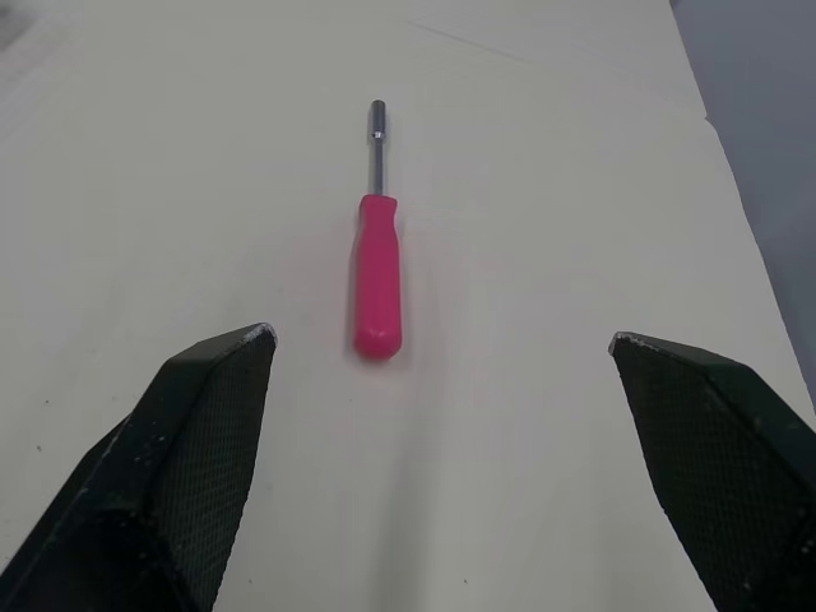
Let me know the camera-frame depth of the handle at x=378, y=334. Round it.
The handle at x=378, y=334 sits about 8 inches away.

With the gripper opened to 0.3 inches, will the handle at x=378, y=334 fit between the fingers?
No

